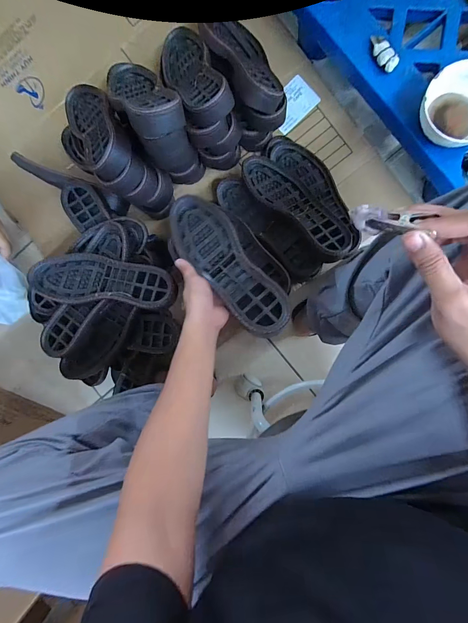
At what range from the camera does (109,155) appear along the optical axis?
0.469 metres

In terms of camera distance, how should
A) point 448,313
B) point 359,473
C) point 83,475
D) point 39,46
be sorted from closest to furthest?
point 448,313, point 359,473, point 83,475, point 39,46

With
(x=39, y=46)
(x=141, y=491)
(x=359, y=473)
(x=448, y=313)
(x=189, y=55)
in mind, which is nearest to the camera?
(x=448, y=313)

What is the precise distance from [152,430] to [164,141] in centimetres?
46.8

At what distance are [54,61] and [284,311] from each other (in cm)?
80.3

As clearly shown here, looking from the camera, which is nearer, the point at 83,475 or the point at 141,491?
the point at 141,491

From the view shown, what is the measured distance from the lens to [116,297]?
1.733 feet

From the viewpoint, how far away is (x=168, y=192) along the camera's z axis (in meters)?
0.591

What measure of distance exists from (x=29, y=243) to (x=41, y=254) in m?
0.038

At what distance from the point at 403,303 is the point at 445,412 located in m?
0.105

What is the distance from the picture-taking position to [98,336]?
1.912 feet

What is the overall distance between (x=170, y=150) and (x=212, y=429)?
0.577 m

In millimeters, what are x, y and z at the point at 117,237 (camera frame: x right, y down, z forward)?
(-220, -141, 571)

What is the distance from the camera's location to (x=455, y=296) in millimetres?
207

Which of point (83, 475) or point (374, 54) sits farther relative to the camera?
point (374, 54)

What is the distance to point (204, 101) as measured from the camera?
1.618 feet

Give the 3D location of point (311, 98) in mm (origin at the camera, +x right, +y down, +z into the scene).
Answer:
(163, -447, 634)

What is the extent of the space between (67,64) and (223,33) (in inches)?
15.06

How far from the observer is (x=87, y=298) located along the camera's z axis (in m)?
0.546

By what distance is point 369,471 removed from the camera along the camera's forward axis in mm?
290

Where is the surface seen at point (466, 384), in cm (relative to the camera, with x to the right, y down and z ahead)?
(20.3, 6.4, 26.4)

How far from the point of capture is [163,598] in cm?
20.3

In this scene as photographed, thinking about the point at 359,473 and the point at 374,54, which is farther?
the point at 374,54
